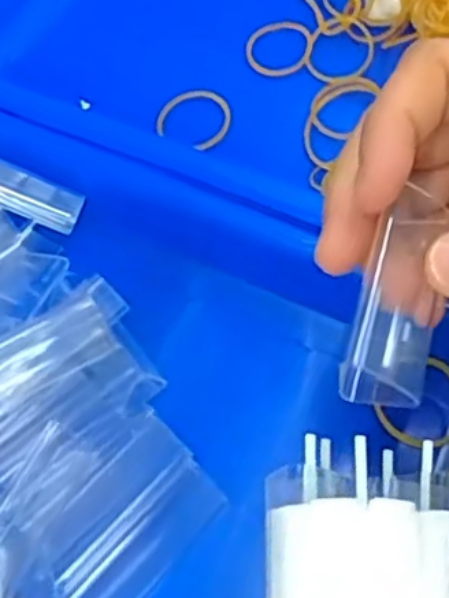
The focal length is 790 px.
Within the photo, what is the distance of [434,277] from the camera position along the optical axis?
0.596ft

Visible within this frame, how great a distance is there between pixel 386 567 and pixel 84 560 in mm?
123

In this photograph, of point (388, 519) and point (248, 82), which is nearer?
point (388, 519)

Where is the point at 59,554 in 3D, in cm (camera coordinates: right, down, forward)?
(-5.0, 7.8, 26.2)

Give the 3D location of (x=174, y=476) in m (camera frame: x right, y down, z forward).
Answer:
(-0.015, 0.058, 0.273)

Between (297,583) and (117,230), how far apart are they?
18.7 cm

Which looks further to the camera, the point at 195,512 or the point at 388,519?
the point at 195,512

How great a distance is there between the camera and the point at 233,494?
27.2 centimetres

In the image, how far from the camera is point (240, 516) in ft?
0.89

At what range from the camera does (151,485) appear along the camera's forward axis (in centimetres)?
27.3

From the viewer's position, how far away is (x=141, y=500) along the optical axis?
271 mm

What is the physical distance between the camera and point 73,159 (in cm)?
31.9

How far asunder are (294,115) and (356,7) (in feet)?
0.21

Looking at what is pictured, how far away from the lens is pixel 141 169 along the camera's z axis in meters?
0.31

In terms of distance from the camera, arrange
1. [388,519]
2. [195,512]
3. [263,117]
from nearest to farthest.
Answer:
[388,519] → [195,512] → [263,117]

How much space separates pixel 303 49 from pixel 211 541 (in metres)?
0.21

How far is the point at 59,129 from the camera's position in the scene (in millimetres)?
322

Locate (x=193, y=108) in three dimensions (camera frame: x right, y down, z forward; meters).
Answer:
(-0.014, -0.085, 0.346)

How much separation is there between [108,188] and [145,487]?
0.12 m

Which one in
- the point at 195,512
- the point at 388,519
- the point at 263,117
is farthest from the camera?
the point at 263,117

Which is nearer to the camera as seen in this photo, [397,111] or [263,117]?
[397,111]

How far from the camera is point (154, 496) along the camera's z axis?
0.891 ft
